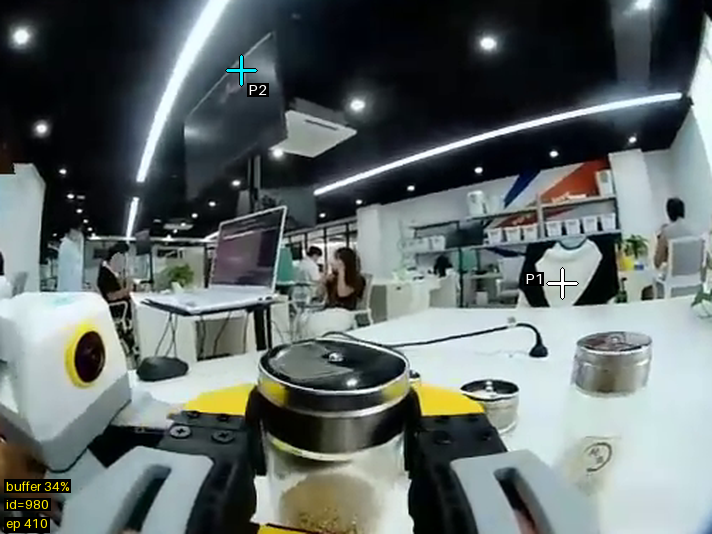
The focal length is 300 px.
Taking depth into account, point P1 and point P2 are 134.3 cm apart.
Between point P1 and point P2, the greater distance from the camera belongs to point P1.
